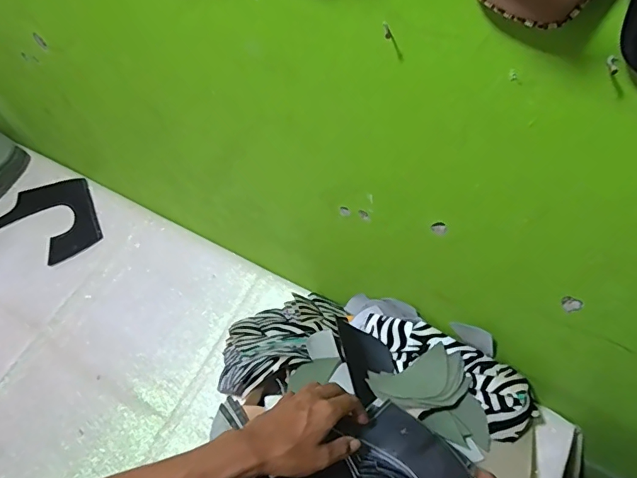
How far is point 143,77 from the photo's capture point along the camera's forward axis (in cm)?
66.7

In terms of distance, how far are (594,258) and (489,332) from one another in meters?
0.219

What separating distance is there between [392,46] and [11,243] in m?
0.782

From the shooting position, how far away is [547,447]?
26.09 inches

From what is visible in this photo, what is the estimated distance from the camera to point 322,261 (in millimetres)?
707

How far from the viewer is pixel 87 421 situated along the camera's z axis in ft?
2.239

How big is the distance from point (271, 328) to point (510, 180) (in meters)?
0.411

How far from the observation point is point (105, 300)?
0.785 m

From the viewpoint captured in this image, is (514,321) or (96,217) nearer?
(514,321)

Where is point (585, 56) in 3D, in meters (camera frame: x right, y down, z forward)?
(0.164, -0.112, 0.300)

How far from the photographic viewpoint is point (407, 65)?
367 millimetres

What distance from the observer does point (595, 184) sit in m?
0.369

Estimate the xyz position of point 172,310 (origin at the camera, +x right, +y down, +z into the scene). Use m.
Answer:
(-0.243, 0.119, 0.780)

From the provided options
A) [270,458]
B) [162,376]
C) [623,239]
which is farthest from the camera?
[162,376]

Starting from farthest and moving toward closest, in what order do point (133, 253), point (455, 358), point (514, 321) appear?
1. point (133, 253)
2. point (455, 358)
3. point (514, 321)

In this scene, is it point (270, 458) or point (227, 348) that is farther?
point (227, 348)

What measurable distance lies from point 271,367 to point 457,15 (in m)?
0.462

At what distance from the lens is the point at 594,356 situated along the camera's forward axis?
55.0 cm

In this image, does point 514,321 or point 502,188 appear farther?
point 514,321

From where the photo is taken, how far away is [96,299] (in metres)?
0.784

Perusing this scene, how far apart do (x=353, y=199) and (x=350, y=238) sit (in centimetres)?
8.2

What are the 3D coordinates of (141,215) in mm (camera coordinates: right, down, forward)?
(-327, -42, 863)

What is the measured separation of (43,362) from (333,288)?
0.468 m
